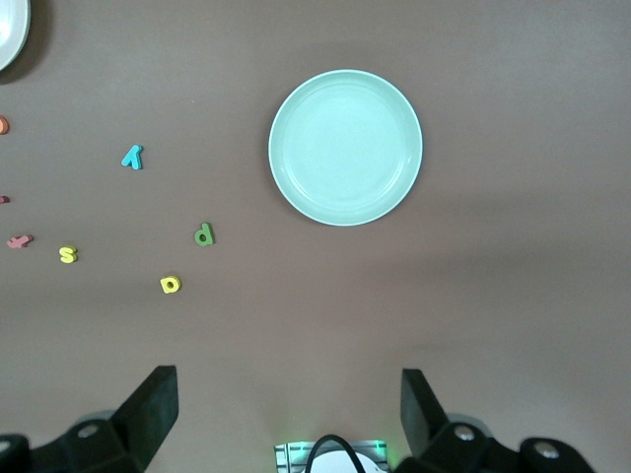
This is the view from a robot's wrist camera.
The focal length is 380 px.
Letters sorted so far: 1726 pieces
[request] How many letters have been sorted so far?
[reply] So far, 1726 pieces have been sorted.
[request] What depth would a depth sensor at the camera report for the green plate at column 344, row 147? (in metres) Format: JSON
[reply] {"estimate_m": 0.513}
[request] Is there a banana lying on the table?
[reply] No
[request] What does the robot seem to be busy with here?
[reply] Possibly picking up small colorful letters
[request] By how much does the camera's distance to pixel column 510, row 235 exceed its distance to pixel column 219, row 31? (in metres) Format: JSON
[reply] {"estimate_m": 0.079}
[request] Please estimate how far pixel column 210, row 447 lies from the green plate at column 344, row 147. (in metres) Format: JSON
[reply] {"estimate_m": 0.570}
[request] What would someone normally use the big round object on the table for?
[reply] Serving or holding food
